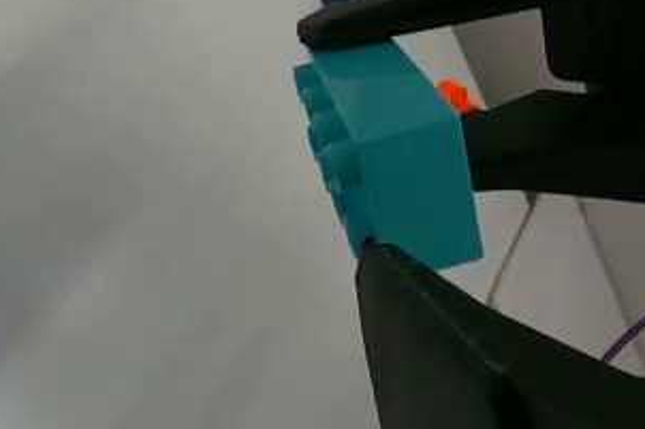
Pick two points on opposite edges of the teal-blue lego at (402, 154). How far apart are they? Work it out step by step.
Real size ≈ 2.6 cm
Opposite edges: (323, 173), (462, 141)
Apparent size = √((462 - 323)² + (173 - 141)²) = 143 px
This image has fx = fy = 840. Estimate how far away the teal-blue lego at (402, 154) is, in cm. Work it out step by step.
Distance = focal length · real size / apparent size = 840 · 2.6 / 143 = 15.3 cm
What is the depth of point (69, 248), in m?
0.39
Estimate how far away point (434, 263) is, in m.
0.16
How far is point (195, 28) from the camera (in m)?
0.47
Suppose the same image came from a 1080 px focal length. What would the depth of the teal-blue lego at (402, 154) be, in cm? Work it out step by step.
Distance = focal length · real size / apparent size = 1080 · 2.6 / 143 = 19.6 cm
